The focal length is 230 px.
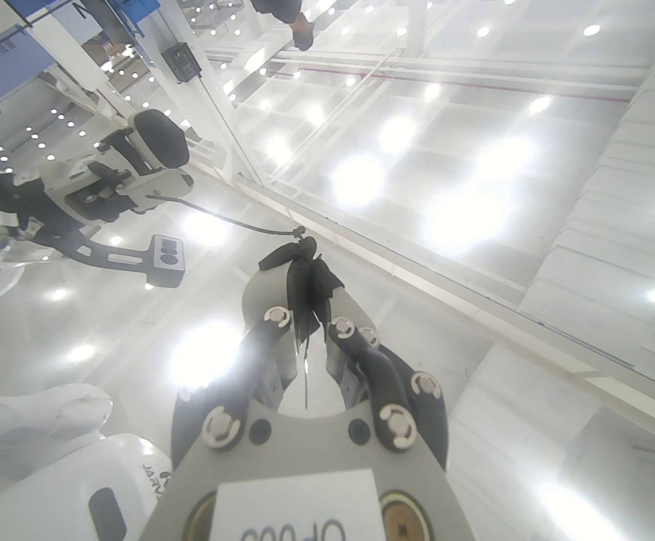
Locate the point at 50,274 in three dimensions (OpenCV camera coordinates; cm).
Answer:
(-1052.3, 21.9, 906.8)

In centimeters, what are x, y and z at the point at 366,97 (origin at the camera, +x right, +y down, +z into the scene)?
(191.5, -636.1, 846.2)

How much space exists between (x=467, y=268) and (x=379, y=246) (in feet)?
6.85

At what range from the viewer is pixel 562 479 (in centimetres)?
510.1

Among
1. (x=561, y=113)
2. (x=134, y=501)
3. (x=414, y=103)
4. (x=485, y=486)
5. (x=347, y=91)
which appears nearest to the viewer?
(x=134, y=501)

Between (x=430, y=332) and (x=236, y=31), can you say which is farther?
(x=236, y=31)

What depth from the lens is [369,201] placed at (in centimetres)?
667.9

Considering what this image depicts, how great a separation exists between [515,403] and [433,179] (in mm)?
5961

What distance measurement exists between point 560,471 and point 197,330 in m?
9.82

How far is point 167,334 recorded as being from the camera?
748.4 centimetres

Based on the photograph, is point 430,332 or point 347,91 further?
point 347,91

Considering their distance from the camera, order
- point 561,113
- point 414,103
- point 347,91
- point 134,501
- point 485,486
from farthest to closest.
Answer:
point 347,91 → point 414,103 → point 561,113 → point 485,486 → point 134,501

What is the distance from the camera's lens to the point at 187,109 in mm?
6605

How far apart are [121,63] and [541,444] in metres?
18.68

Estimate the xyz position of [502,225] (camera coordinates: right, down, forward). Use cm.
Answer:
(446.1, -103.9, 543.6)

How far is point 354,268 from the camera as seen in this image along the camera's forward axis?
7064mm

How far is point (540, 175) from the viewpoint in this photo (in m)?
5.45

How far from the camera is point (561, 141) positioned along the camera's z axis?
5.52 metres

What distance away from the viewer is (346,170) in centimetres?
735.3

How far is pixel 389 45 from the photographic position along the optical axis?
852.2 cm

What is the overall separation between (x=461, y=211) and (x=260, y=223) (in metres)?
6.13

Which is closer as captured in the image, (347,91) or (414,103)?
(414,103)

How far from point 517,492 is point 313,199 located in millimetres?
8804
